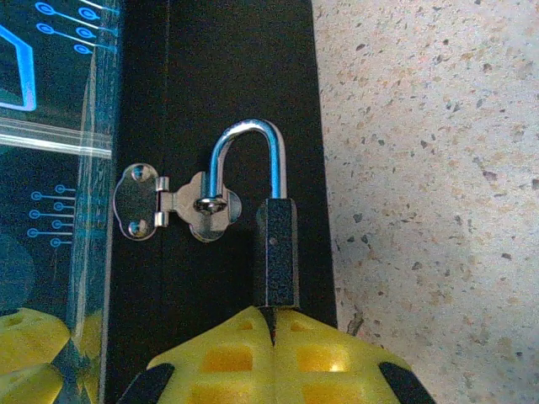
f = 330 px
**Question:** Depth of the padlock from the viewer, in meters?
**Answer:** 0.088

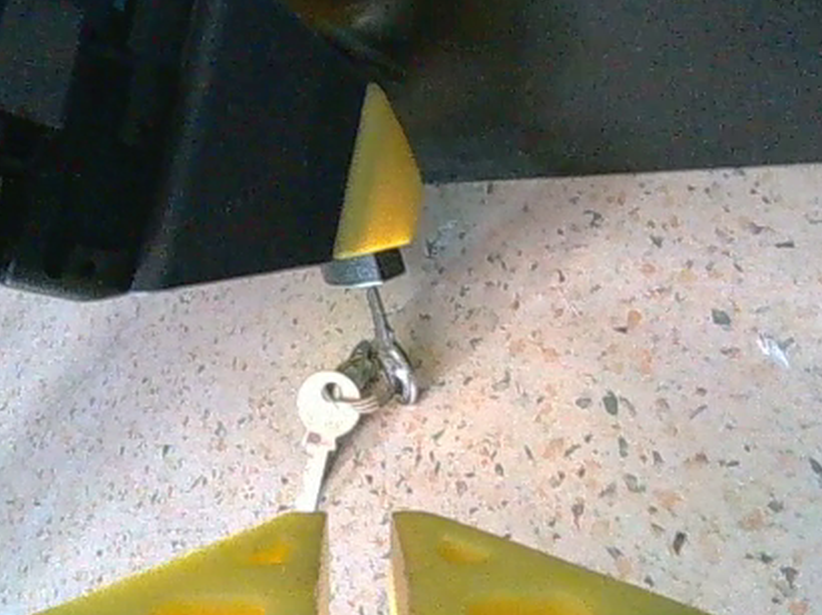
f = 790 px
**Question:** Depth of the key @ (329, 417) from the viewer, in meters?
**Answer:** 0.206

